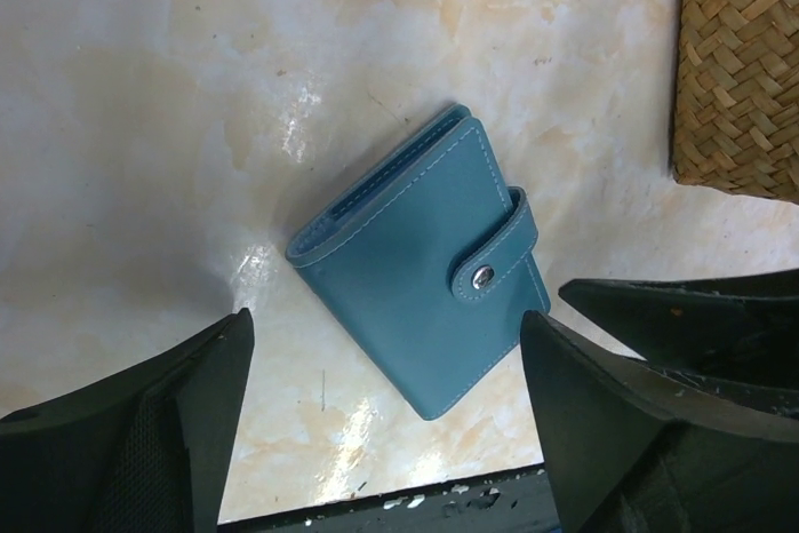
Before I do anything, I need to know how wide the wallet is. 8.3 cm.
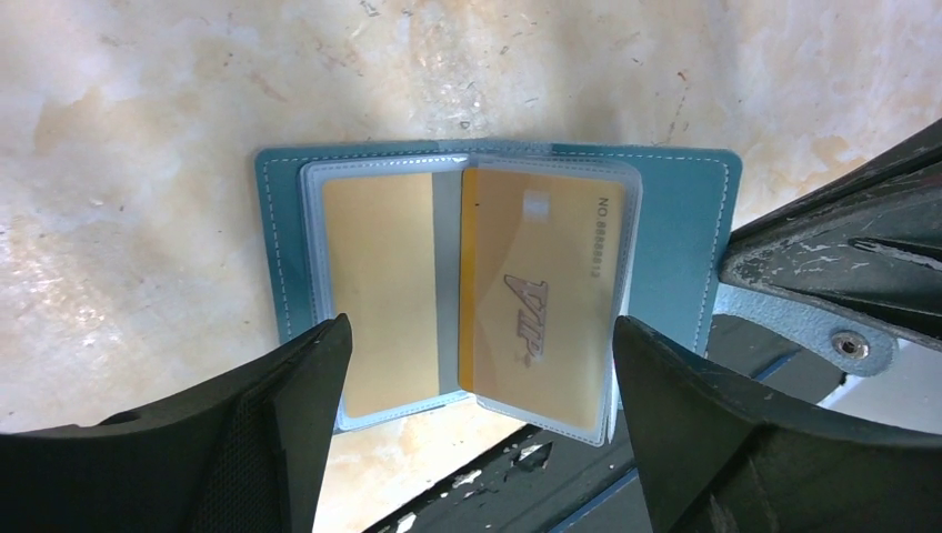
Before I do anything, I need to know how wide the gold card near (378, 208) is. 3.5 cm.
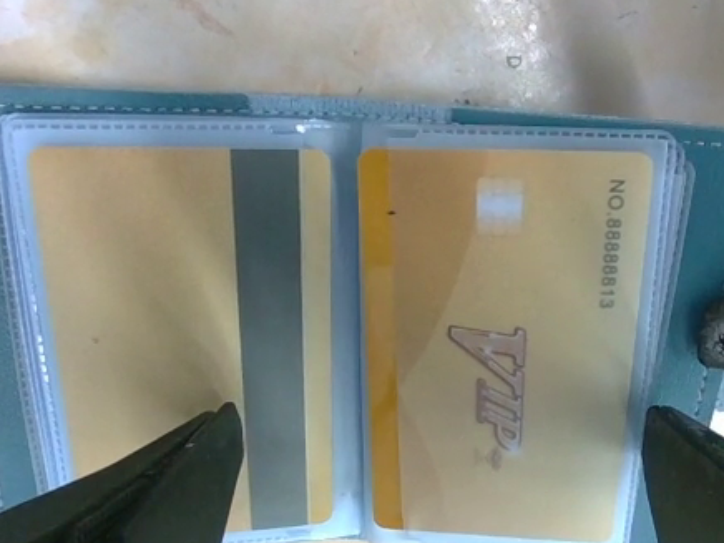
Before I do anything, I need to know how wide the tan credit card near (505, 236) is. 5.4 cm.
